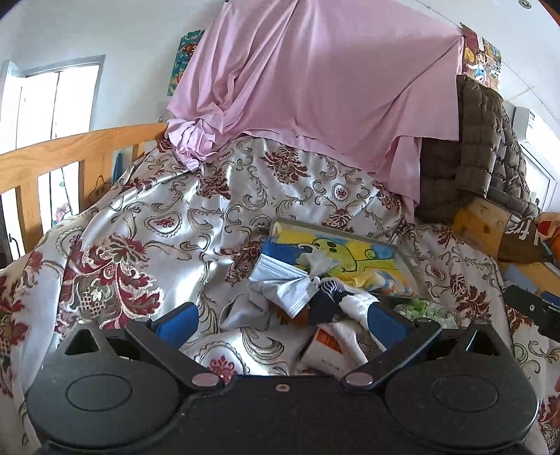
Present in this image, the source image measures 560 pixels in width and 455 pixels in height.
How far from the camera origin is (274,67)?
0.993 metres

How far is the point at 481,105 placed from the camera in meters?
0.685

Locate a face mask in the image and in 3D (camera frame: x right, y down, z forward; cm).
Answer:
(284, 280), at (0.1, 5.6, 37.4)

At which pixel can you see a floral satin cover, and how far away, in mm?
(147, 224), 378 mm

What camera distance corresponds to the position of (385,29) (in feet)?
3.055

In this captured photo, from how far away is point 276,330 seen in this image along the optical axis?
1.161 feet

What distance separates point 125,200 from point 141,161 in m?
0.320

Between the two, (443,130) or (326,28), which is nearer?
(443,130)

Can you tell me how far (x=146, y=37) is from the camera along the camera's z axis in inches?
36.46

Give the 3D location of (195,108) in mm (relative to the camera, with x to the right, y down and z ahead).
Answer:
(-397, -603, 1030)

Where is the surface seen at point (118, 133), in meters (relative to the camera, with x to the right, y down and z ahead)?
(-0.406, -0.265, 0.510)

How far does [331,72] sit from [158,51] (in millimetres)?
896

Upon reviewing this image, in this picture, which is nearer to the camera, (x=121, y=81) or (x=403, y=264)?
(x=403, y=264)

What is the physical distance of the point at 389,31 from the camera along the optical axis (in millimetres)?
935

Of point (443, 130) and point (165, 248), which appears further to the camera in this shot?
point (443, 130)

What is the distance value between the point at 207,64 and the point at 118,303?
1151 mm

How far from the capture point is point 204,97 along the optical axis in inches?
40.34

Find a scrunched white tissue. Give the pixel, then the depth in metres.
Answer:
[317, 261], 0.516 metres

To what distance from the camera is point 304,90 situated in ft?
3.318

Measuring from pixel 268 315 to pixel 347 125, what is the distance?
1029 mm
